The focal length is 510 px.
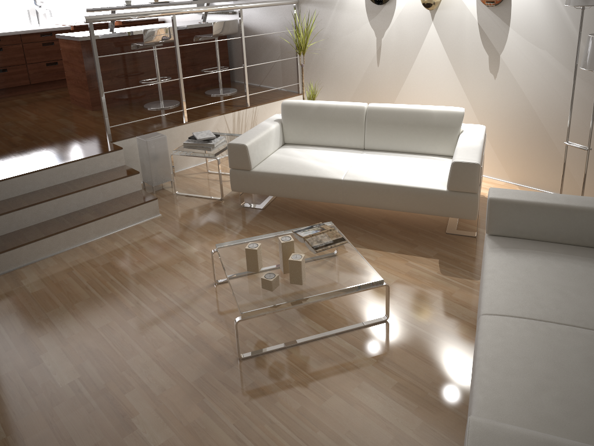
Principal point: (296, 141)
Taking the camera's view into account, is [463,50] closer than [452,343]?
No

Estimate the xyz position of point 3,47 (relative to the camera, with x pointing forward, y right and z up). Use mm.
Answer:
(6277, -3631, 1164)

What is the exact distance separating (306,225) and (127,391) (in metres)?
1.73

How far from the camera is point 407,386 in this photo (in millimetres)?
2196

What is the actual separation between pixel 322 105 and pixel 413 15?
4.09 ft

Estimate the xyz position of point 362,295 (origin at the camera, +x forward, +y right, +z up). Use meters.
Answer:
(2.83, 0.36, -0.86)

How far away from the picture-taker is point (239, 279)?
2.60 metres

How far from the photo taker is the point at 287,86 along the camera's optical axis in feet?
19.7

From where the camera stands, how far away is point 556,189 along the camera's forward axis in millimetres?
3962

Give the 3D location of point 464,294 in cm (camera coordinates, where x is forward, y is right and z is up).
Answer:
(280, 93, -84)

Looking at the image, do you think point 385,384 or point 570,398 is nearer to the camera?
point 570,398

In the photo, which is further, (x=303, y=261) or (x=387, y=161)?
(x=387, y=161)

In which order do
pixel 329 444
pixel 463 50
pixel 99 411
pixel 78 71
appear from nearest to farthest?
pixel 329 444 < pixel 99 411 < pixel 463 50 < pixel 78 71

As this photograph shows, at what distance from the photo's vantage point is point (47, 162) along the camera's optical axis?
12.8 feet

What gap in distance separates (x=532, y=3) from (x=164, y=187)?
333cm

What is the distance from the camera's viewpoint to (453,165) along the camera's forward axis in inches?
125

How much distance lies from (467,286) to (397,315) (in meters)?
0.50

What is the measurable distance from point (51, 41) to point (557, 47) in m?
5.93

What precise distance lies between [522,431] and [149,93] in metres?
5.31

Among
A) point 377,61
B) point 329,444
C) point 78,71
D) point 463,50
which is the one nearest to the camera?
point 329,444

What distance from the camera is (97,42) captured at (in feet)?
17.7

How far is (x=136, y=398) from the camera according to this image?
2206 mm

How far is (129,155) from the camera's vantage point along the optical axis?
177 inches
